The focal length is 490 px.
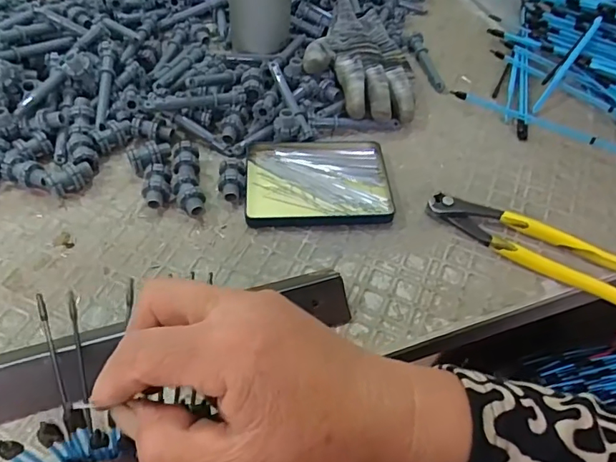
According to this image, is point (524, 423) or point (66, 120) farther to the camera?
point (66, 120)

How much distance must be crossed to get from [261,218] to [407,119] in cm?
18.8

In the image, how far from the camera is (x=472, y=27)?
63.6cm

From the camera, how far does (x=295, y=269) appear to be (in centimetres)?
39.6

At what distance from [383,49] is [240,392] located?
0.471 m

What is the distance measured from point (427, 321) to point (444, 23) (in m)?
0.441

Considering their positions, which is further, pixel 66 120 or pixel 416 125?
pixel 416 125

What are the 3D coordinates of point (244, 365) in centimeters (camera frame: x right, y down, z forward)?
(-2.2, 4.6, 16.8)

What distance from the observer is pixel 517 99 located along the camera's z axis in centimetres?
53.9

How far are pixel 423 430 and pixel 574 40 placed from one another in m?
0.535

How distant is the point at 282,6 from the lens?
532mm

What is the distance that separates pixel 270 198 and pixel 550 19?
0.434 meters

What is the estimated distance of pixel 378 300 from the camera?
0.381 m

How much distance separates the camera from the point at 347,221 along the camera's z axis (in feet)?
1.402

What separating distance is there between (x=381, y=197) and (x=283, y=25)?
0.794 feet

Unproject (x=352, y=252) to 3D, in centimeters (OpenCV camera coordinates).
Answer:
(3.6, 1.7, 40.9)

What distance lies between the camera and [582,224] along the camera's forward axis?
0.440m

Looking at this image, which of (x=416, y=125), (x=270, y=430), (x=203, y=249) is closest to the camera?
(x=270, y=430)

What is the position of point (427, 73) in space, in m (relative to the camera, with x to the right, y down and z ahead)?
(0.136, -0.180, 0.567)

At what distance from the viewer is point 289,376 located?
0.173 meters

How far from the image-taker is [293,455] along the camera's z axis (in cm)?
17.2

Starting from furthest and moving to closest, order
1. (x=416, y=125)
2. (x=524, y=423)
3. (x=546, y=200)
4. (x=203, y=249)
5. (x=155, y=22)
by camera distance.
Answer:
(x=155, y=22) > (x=416, y=125) > (x=546, y=200) > (x=203, y=249) > (x=524, y=423)

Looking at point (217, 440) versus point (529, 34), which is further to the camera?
point (529, 34)
